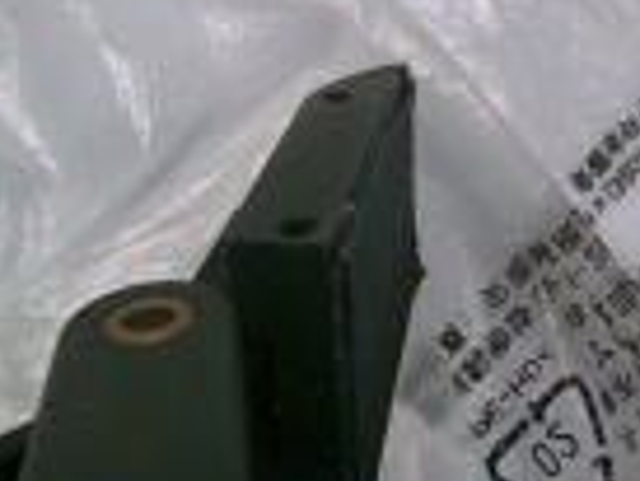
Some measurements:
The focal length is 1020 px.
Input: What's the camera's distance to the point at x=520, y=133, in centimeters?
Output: The distance from the camera to the point at x=520, y=133 is 13.1 centimeters.
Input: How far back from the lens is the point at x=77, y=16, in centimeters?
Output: The point at x=77, y=16 sits 12.2 centimeters from the camera.
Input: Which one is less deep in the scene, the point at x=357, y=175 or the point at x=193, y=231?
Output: Comparing the point at x=357, y=175 and the point at x=193, y=231, the smaller distance from the camera belongs to the point at x=357, y=175.
